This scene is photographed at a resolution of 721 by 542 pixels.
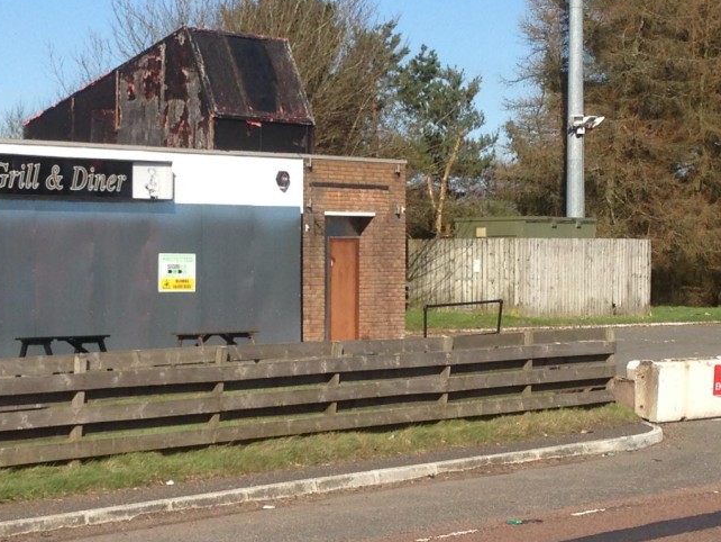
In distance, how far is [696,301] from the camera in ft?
178

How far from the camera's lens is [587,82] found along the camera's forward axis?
51656 millimetres

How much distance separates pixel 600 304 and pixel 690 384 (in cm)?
2212

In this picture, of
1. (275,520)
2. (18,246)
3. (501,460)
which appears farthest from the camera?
(18,246)

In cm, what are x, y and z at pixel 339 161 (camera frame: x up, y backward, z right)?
(218, -2685, -41)

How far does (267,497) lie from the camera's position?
38.9ft

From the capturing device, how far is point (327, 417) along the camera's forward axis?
14035 mm

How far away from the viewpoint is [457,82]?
6799 centimetres

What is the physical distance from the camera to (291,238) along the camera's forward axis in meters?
25.9

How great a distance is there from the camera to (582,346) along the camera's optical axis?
1674 centimetres

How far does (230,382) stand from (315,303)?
13.0m

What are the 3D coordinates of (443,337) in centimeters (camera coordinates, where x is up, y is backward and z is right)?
(-75, -1516, 92)

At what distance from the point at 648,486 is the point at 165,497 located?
15.1 ft

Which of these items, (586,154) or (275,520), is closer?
(275,520)

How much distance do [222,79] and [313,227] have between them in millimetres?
4559

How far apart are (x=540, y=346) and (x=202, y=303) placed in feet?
32.5

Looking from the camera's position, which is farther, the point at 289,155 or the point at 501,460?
the point at 289,155

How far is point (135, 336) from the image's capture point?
935 inches

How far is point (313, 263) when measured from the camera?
26250 millimetres

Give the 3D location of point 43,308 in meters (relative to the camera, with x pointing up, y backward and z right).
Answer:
(-0.64, -22.69, -5.38)

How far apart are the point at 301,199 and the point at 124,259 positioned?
4.03 m

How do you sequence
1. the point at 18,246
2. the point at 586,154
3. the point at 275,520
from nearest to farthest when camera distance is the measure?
the point at 275,520 < the point at 18,246 < the point at 586,154
